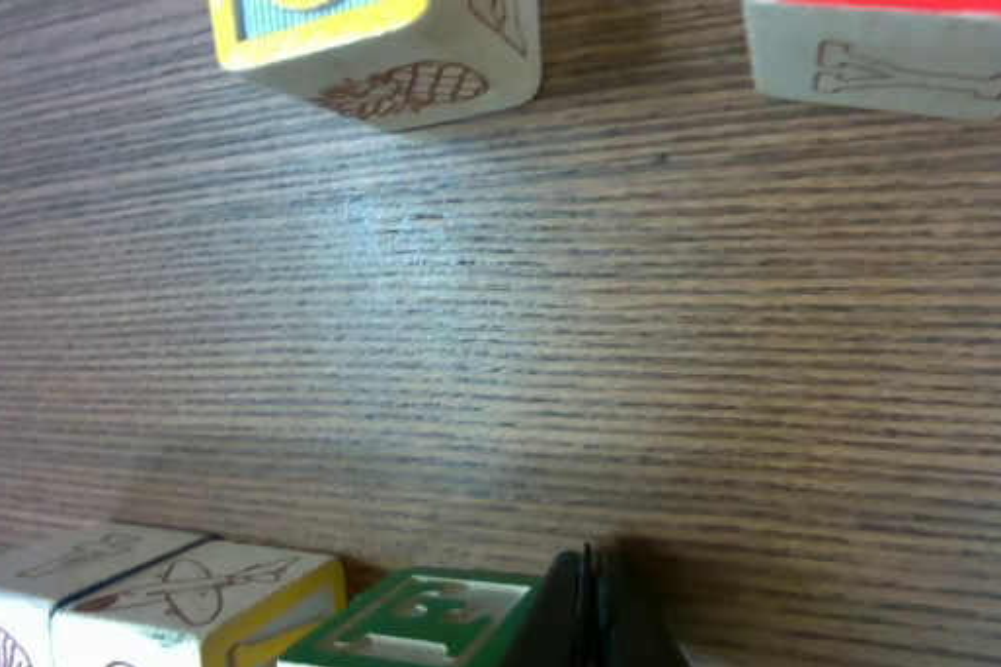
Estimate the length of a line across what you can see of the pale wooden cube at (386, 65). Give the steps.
True span ≈ 4.0 cm
Edges: (223, 65), (541, 65)
Apparent span = 541 − 223 = 318 px
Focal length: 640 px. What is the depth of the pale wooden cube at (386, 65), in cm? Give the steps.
Distance from the camera = focal length × true span ÷ apparent span = 640 × 4.0 ÷ 318 = 8.1 cm
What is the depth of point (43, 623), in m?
0.095
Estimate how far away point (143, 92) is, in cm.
11.7
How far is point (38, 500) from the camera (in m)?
0.137
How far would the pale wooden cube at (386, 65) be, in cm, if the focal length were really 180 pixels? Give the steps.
Distance from the camera = focal length × true span ÷ apparent span = 180 × 4.0 ÷ 318 = 2.3 cm
